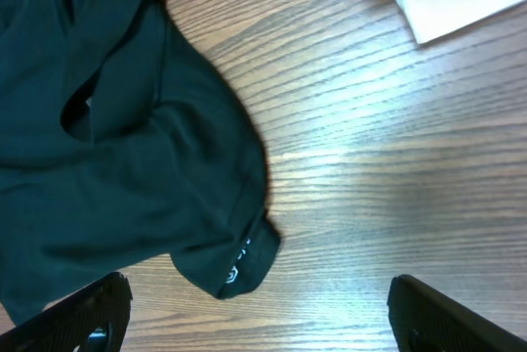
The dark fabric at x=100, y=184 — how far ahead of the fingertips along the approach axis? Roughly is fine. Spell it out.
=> twenty-seven centimetres
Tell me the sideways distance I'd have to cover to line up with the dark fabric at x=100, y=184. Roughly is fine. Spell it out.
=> left nineteen centimetres
